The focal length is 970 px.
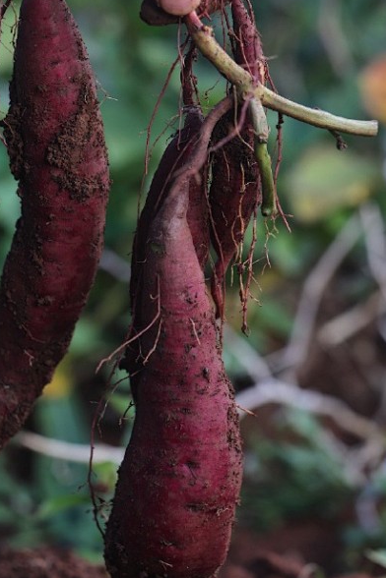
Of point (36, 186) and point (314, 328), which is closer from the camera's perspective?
point (36, 186)

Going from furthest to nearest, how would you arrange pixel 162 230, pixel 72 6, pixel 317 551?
pixel 72 6, pixel 317 551, pixel 162 230

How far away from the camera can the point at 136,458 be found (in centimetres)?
136

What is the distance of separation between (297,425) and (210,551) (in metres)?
1.86

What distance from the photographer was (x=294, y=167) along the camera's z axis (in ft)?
13.7

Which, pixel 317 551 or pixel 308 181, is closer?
pixel 317 551

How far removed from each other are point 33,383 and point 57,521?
1.63 meters

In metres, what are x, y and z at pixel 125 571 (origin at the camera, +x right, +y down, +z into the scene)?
(-0.10, 0.41, 1.40)

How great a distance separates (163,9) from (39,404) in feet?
8.26

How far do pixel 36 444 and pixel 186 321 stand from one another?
1.61 metres

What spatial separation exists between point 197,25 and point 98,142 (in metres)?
0.25

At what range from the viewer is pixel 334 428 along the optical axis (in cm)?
377

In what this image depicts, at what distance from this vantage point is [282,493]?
127 inches

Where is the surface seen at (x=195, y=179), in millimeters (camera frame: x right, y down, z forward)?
(3, -154, 1374)

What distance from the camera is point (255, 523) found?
3.23m

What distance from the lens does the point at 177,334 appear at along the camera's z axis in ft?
4.37

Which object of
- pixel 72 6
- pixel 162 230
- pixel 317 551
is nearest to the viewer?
pixel 162 230

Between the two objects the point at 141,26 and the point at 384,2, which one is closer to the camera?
the point at 141,26

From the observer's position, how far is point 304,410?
134 inches

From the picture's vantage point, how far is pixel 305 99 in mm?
4745

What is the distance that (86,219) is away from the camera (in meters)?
1.48

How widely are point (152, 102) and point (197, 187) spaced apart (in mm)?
2672

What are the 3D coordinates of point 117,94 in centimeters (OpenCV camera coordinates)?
(-31, -79, 395)
